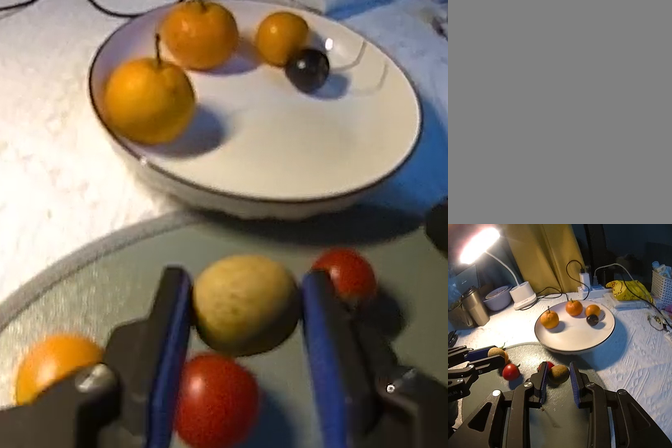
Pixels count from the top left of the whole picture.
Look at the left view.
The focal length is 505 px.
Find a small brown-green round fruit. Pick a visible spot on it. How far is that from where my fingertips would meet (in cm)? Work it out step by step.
Where the fingertips would meet: at (242, 290), depth: about 13.1 cm
Small brown-green round fruit: at (245, 312), depth: about 10.8 cm
Forward = object depth - fingertip depth = 10.8 - 13.1 = -2.3 cm
Right of the fingertips: about 0.1 cm
Down from the fingertips: about -0.1 cm
Straight-line distance = sqrt(forward^2 + right^2 + down^2) = sqrt((-2.3)^2 + 0.1^2 + (-0.1)^2) = 2.3 cm
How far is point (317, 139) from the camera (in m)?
0.27
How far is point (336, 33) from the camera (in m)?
0.32
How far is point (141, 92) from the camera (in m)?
0.23
